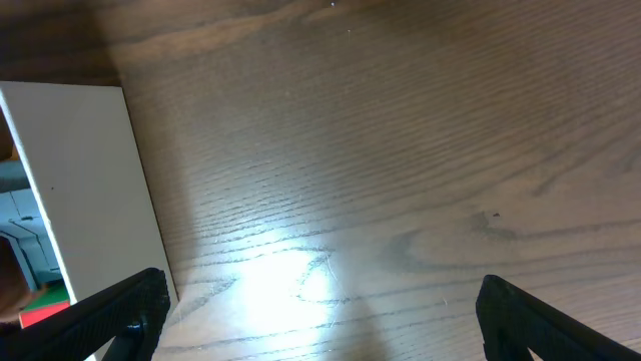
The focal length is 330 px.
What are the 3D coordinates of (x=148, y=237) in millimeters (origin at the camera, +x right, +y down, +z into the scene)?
(-131, 45, 251)

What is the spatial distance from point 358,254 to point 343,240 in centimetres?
1.9

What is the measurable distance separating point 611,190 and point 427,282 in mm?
171

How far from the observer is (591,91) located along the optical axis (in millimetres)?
251

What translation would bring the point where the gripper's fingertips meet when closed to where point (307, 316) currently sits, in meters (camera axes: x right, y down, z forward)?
(-0.008, 0.089, 0.197)

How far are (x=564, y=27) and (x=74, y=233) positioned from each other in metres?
0.351

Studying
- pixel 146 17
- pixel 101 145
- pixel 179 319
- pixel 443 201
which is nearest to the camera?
pixel 101 145

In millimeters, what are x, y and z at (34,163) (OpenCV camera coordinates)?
(-138, -7, 157)

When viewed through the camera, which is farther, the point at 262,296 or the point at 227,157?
the point at 262,296

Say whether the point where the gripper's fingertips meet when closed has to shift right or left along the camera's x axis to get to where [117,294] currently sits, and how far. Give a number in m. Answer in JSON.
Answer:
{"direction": "left", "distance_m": 0.046}

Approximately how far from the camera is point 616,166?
10.44 inches

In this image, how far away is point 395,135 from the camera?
255 mm

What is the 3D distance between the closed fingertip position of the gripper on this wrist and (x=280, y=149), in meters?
0.174

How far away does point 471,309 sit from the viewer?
294 millimetres

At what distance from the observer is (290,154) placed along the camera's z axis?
257 mm

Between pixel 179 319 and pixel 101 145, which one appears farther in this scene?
pixel 179 319

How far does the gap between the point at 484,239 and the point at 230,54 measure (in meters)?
0.255

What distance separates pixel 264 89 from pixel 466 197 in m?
0.184

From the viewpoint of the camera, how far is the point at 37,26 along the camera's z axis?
0.231 metres

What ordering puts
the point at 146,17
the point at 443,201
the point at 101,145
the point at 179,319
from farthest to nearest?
the point at 179,319 → the point at 443,201 → the point at 146,17 → the point at 101,145

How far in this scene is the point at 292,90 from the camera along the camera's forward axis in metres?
0.246

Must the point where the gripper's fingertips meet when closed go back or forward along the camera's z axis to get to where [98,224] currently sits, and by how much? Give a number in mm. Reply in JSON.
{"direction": "forward", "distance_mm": 99}

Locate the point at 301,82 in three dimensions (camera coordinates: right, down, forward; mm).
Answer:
(-12, -72, 245)

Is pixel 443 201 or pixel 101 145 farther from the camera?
pixel 443 201

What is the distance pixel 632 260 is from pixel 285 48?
0.348 m

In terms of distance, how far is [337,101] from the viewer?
248mm

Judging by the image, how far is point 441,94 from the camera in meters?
0.249
